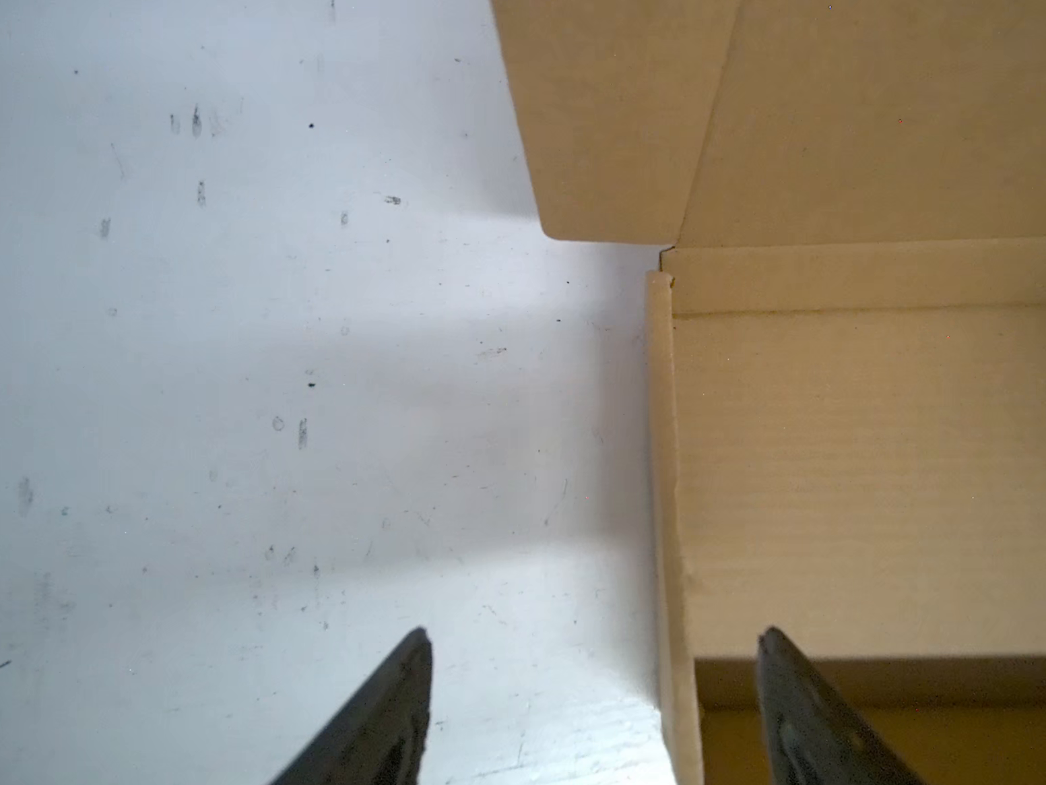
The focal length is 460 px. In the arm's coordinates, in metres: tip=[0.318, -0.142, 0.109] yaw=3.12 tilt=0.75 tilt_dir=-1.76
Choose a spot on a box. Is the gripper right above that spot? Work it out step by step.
Box: at (937, 185)
Going straight down, the gripper lands at: (555, 585)
Error right in the picture ≈ 0.107 m
Error up in the picture ≈ 0.116 m
Picture right, in the arm's axes = (cos(yaw), sin(yaw)) = (cos(3.12), sin(3.12)) = (-1.000, 0.022)
Picture up, in the arm's axes = (-sin(yaw), cos(yaw)) = (-0.022, -1.000)
Move = error right · picture right + error up · picture up = 0.107 · (-1.000, 0.022) + 0.116 · (-0.022, -1.000) = (-0.110, -0.114) m
Target = tip + move = (0.318, -0.142) + (-0.110, -0.114) = (0.208, -0.256) m
Distance to move = √((-0.110)² + (-0.114)²) = 0.158 m
Lined up (within 0.02 m)? 0.158 ≥ 0.02, so no
